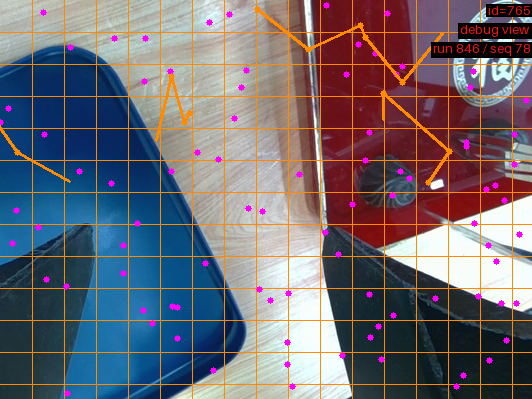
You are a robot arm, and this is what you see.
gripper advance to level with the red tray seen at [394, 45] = 10.6 centimetres
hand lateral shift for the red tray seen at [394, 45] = right: 9.1 centimetres
